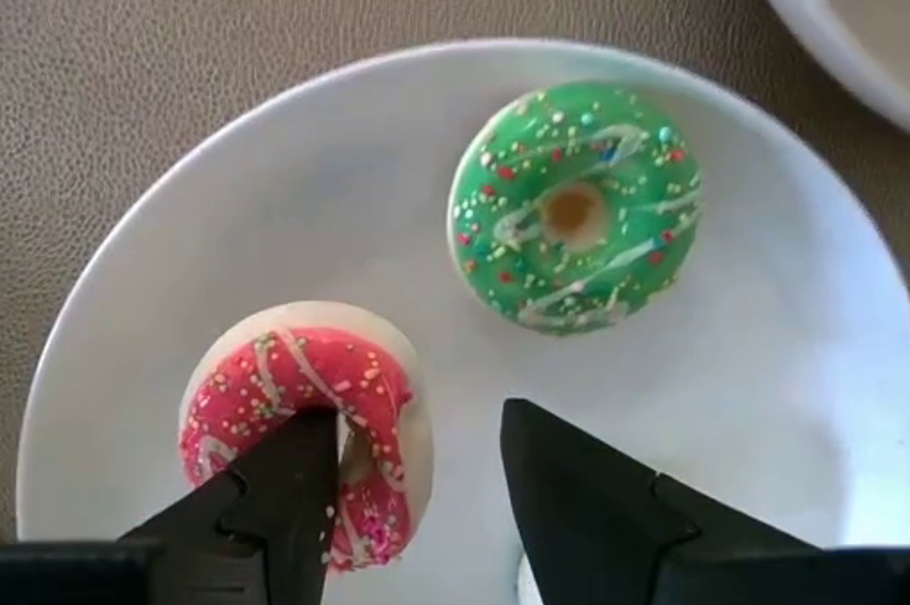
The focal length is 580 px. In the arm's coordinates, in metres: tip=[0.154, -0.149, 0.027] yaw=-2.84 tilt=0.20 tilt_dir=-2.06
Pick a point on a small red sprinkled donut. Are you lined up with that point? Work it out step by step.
Small red sprinkled donut: pixel (312, 355)
Going straight down, the gripper lands at: (432, 429)
Offset right in the image ≈ -0.022 m
Offset up in the image ≈ 0.017 m
Image right, in the arm's axes = (cos(yaw), sin(yaw)) = (cos(-2.84), sin(-2.84)) = (-0.955, -0.297)
Image up, in the arm's axes = (-sin(yaw), cos(yaw)) = (0.297, -0.955)
Move = offset right × image right + offset up × image up = -0.022 × (-0.955, -0.297) + 0.017 × (0.297, -0.955) = (0.026, -0.010) m
Goal = tip + move = (0.154, -0.149) + (0.026, -0.010) = (0.180, -0.159) m
Length of the move = √(0.026² + (-0.010)²) = 0.028 m
Lined up (within 0.02 m)? 0.028 ≥ 0.02, so no
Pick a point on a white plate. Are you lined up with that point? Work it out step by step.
White plate: pixel (755, 383)
Going straight down, the gripper lands at: (432, 429)
Offset right in the image ≈ 0.086 m
Offset up in the image ≈ -0.002 m
Image right, in the arm's axes = (cos(yaw), sin(yaw)) = (cos(-2.84), sin(-2.84)) = (-0.955, -0.297)
Image up, in the arm's axes = (-sin(yaw), cos(yaw)) = (0.297, -0.955)
Move = offset right × image right + offset up × image up = 0.086 × (-0.955, -0.297) + (-0.002) × (0.297, -0.955) = (-0.083, -0.024) m
Goal = tip + move = (0.154, -0.149) + (-0.083, -0.024) = (0.071, -0.173) m
Length of the move = √((-0.083)² + (-0.024)²) = 0.086 m
Lined up (within 0.02 m)? 0.086 ≥ 0.02, so no
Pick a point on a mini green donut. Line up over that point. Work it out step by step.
Mini green donut: pixel (575, 194)
Going straight down, the gripper lands at: (432, 429)
Offset right in the image ≈ 0.031 m
Offset up in the image ≈ 0.043 m
Image right, in the arm's axes = (cos(yaw), sin(yaw)) = (cos(-2.84), sin(-2.84)) = (-0.955, -0.297)
Image up, in the arm's axes = (-sin(yaw), cos(yaw)) = (0.297, -0.955)
Move = offset right × image right + offset up × image up = 0.031 × (-0.955, -0.297) + 0.043 × (0.297, -0.955) = (-0.017, -0.050) m
Goal = tip + move = (0.154, -0.149) + (-0.017, -0.050) = (0.137, -0.199) m
Length of the move = √((-0.017)² + (-0.050)²) = 0.053 m
Already lined up (within 0.02 m)? 0.053 ≥ 0.02, so no
